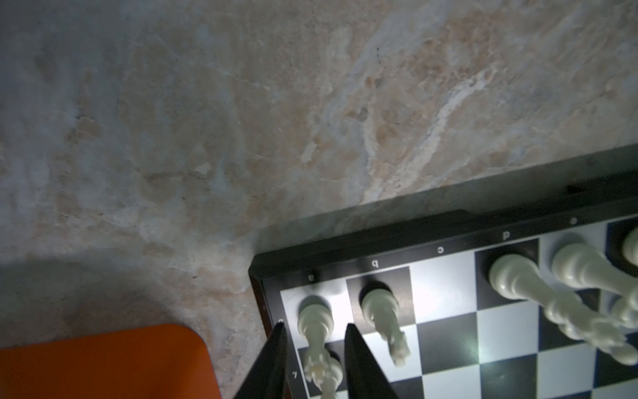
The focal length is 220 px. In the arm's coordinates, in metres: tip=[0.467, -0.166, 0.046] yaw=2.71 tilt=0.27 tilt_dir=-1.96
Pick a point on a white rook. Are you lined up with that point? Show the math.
White rook: pixel (316, 316)
Where the gripper would land: (312, 313)
Offset right in the image: about 0.001 m
Offset up in the image: about -0.003 m
Image right, in the arm's axes = (cos(yaw), sin(yaw)) = (cos(2.71), sin(2.71)) = (-0.908, 0.418)
Image up, in the arm's axes = (-sin(yaw), cos(yaw)) = (-0.418, -0.908)
Move = offset right * image right + offset up * image up = 0.001 * (-0.908, 0.418) + (-0.003) * (-0.418, -0.908) = (0.000, 0.003) m
Target = tip + move = (0.467, -0.166) + (0.000, 0.003) = (0.467, -0.163) m
Length of the move = sqrt(0.000^2 + 0.003^2) = 0.003 m
Lined up (within 0.02 m)? 0.003 < 0.02, so yes
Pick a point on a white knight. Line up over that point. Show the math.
White knight: pixel (379, 308)
Where the gripper would land: (312, 313)
Offset right in the image: about 0.031 m
Offset up in the image: about 0.004 m
Image right, in the arm's axes = (cos(yaw), sin(yaw)) = (cos(2.71), sin(2.71)) = (-0.908, 0.418)
Image up, in the arm's axes = (-sin(yaw), cos(yaw)) = (-0.418, -0.908)
Move = offset right * image right + offset up * image up = 0.031 * (-0.908, 0.418) + 0.004 * (-0.418, -0.908) = (-0.030, 0.009) m
Target = tip + move = (0.467, -0.166) + (-0.030, 0.009) = (0.437, -0.157) m
Length of the move = sqrt((-0.030)^2 + 0.009^2) = 0.031 m
Lined up to begin with (within 0.02 m)? 0.031 >= 0.02, so no
